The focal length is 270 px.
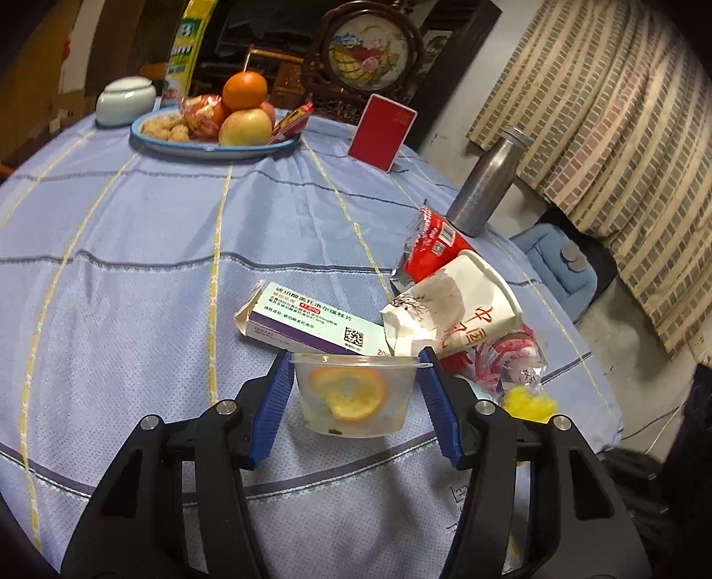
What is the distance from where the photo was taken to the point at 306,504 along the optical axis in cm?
10.6

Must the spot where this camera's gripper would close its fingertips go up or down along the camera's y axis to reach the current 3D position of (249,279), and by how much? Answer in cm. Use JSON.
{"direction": "up", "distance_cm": 3.9}

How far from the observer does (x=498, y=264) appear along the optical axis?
420 mm

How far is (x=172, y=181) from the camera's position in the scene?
0.251 metres

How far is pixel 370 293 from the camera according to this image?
9.68 inches

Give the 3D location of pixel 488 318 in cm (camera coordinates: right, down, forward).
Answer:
(7.7, 2.0, 14.8)

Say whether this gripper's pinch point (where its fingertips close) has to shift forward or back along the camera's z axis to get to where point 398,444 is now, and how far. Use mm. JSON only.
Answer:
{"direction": "forward", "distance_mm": 21}

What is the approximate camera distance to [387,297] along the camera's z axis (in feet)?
0.823

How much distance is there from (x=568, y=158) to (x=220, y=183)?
1.191 metres

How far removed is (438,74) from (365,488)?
78.29 inches

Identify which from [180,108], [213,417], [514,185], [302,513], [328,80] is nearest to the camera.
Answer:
[213,417]

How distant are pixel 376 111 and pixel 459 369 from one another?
0.473 metres

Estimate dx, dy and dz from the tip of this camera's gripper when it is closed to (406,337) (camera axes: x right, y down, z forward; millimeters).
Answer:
(32, 0, 46)

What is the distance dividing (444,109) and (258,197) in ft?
5.973

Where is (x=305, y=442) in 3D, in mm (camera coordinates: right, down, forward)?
(-29, 88, 133)

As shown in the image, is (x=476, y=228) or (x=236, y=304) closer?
(x=236, y=304)

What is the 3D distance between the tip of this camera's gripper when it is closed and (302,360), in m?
0.037

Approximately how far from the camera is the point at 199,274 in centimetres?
18.1

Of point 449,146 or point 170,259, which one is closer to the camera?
point 170,259

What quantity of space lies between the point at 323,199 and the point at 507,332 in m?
0.275

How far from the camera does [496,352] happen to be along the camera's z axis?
0.667ft

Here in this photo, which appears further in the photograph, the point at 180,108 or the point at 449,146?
the point at 449,146

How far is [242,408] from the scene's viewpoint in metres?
0.074

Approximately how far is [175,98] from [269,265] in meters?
0.515

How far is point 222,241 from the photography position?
0.690ft

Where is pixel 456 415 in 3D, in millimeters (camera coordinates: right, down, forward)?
(30, 40, 72)

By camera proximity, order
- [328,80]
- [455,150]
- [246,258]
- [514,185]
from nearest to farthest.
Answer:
[246,258] → [328,80] → [514,185] → [455,150]
